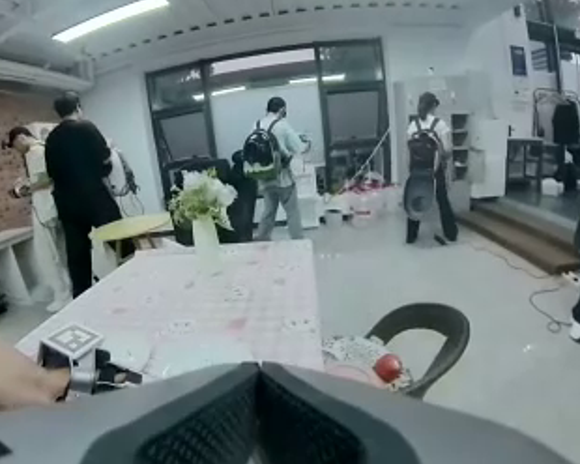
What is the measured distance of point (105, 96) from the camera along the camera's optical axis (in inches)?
138.49

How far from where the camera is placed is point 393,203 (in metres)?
3.780

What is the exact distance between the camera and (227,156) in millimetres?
4079

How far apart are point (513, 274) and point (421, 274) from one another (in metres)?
0.794

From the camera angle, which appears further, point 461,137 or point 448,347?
point 461,137

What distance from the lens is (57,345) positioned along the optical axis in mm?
281

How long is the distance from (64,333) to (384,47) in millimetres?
4416

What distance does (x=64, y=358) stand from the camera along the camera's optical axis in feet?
0.914

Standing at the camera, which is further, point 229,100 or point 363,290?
point 229,100

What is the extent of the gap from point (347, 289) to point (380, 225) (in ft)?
5.366

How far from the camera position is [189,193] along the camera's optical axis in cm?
73.6

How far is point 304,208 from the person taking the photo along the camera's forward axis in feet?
12.184

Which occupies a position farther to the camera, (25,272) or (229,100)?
(229,100)

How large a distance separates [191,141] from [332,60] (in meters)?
2.392

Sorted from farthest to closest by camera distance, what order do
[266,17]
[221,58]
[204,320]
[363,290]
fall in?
[221,58] → [266,17] → [363,290] → [204,320]

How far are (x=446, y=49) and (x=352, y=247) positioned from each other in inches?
123.99

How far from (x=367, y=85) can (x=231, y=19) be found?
6.831 feet

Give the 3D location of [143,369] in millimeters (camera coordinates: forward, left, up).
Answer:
(450, 266, -257)

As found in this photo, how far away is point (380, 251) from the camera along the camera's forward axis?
2.861 meters

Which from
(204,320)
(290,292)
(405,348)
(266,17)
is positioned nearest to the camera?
(204,320)

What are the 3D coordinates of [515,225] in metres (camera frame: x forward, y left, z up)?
(2.678, -2.449, 0.062)

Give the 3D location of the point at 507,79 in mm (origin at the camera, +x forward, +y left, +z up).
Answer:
(3374, -3273, 2213)

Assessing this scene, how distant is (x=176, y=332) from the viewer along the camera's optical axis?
0.568 metres
